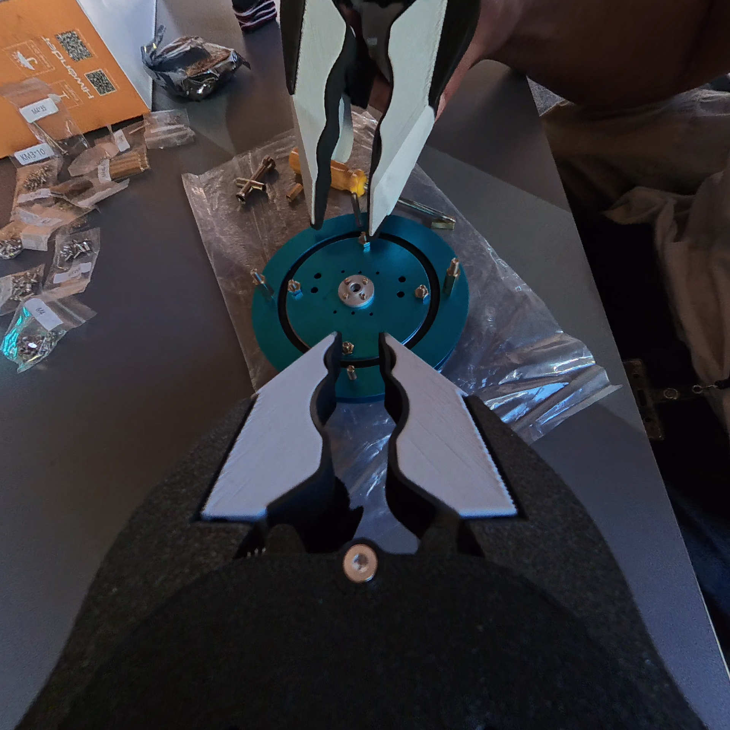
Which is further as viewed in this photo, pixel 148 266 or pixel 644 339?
pixel 644 339

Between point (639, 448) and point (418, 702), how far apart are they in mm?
169

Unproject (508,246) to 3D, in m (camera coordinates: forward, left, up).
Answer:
(0.203, -0.095, 0.078)

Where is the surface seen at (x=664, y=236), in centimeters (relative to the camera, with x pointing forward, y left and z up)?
(30.2, -29.5, 12.7)

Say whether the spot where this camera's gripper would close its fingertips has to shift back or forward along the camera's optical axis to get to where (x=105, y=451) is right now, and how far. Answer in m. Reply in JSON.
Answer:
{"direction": "forward", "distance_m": 0.024}

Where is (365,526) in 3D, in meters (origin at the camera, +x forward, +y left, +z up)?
(0.148, 0.000, -0.078)

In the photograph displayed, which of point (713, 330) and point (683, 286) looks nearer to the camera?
point (713, 330)

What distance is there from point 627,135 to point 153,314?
501 millimetres

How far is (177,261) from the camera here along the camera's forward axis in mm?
229

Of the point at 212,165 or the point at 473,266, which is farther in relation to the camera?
the point at 212,165

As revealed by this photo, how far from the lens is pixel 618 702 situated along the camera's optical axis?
0.04m

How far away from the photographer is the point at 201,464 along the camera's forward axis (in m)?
0.07

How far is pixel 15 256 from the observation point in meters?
0.25

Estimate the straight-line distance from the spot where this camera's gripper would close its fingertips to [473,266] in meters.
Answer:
0.10

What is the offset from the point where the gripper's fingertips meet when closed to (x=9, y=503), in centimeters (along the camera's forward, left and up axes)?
(1.8, 19.8, -9.1)

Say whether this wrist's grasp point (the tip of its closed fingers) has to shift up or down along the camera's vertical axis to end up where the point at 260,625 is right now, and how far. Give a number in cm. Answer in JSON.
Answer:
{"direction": "down", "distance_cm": 5.2}

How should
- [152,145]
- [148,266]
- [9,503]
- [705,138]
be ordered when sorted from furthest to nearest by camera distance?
[705,138], [152,145], [148,266], [9,503]

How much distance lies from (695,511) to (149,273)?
483 mm

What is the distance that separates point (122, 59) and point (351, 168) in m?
0.24

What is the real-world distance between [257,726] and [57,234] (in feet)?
1.17

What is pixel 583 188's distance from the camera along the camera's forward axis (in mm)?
370

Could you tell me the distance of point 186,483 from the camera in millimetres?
68

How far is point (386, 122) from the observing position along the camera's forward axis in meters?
0.15

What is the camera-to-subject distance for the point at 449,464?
0.241 feet

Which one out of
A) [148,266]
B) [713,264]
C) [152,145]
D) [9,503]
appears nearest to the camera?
[9,503]

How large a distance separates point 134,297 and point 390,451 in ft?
0.77

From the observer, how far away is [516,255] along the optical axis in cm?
20.0
